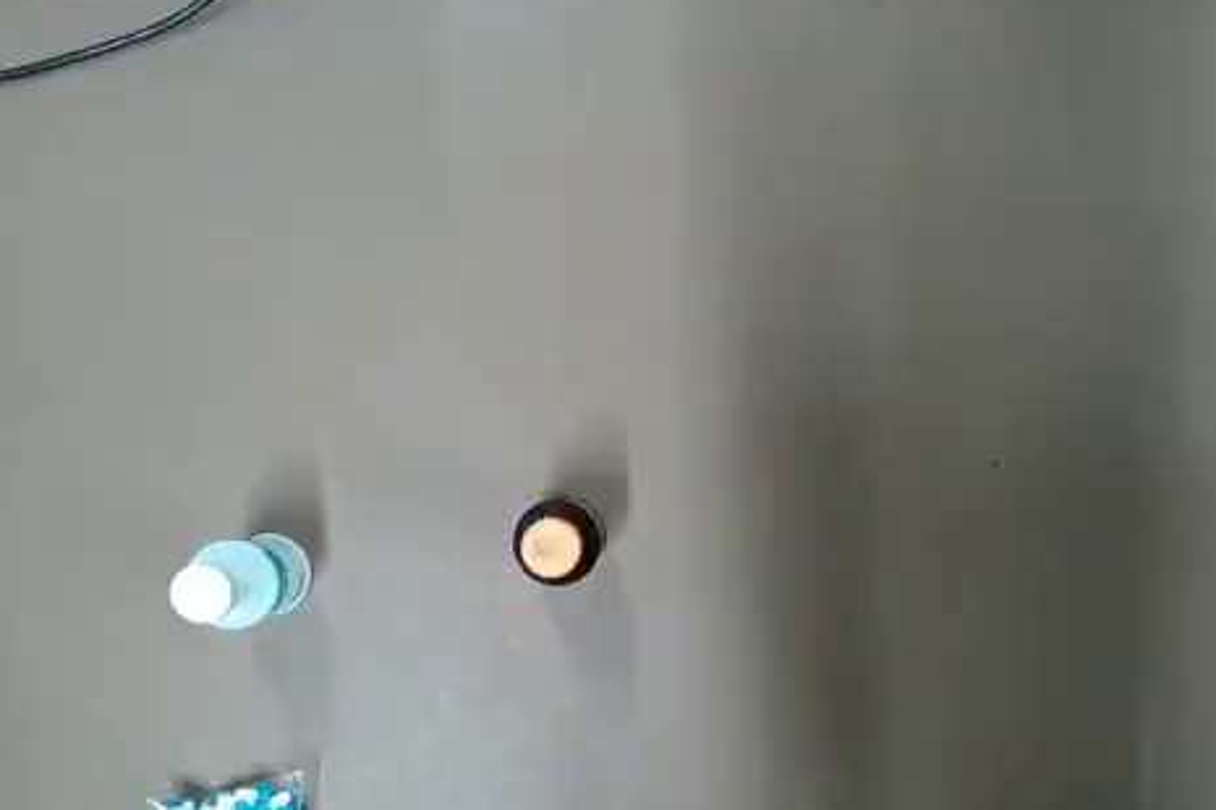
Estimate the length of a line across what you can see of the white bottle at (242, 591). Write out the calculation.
Real size ≈ 4.4 cm
Endpoints: (233, 541), (249, 626)
Size in the image = √((249 − 233)² + (626 − 541)²) = 86 px
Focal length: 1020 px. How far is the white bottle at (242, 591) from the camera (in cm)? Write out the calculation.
Depth = focal length × real size / size in the image = 1020 × 4.4 / 86 = 52.2 cm
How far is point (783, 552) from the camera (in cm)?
59.4
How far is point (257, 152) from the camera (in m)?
0.57
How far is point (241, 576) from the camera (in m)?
0.50
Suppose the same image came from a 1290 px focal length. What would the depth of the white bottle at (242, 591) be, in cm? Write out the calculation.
Depth = focal length × real size / size in the image = 1290 × 4.4 / 86 = 66.0 cm
